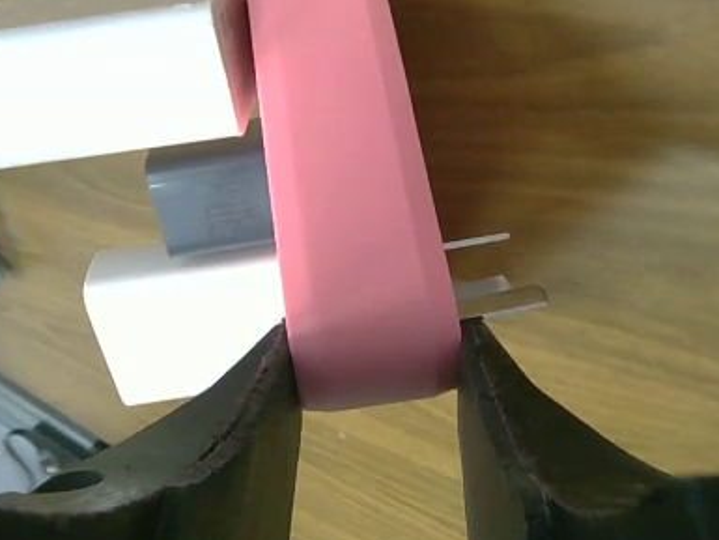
Can you tell if point (135, 417) is more than 0.76 m away from the camera? True or false? Answer: false
Can you tell if point (663, 453) is more than 0.4 m away from the camera? True or false? Answer: false
Can you tell if point (189, 109) is more than 0.06 m away from the camera? True or false? Answer: true
Can you tell if point (516, 301) is more than 0.1 m away from the camera? True or false? Answer: true
Can you tell if point (363, 284) is more than 0.3 m away from the camera? True or false? Answer: false
Can you tell if point (178, 180) is more than 0.08 m away from the camera? True or false? Answer: true
How far is point (56, 322) from point (363, 284)? Give it in m. Answer: Roughly 0.435 m.
